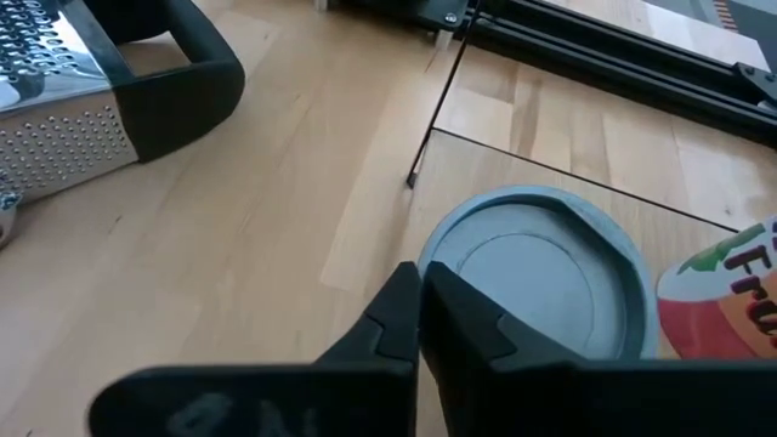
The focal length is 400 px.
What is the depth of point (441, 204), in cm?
19.3
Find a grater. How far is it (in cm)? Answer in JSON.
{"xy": [92, 119], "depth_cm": 18.4}
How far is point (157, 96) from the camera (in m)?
0.198
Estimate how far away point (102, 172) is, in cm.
20.8
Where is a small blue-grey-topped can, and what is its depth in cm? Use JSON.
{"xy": [529, 243], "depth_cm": 11.9}
